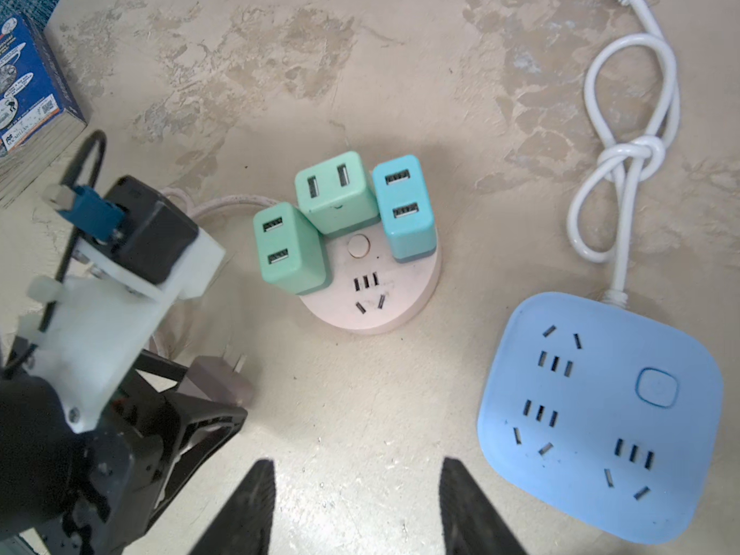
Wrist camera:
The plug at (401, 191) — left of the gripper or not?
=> No
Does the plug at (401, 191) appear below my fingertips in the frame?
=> No
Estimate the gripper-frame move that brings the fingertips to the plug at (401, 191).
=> 2.4 centimetres right, 4.2 centimetres up, 12.1 centimetres forward
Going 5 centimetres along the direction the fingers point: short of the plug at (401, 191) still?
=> Yes
